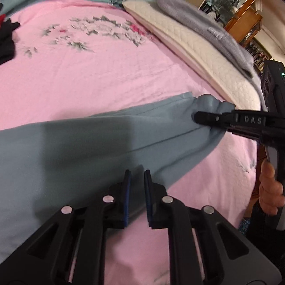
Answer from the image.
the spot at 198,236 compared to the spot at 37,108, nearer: The spot at 198,236
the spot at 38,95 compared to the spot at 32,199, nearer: The spot at 32,199
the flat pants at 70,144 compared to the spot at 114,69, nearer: The flat pants at 70,144
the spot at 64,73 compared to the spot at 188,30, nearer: The spot at 64,73
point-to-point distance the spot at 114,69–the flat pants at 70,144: 16.0 centimeters
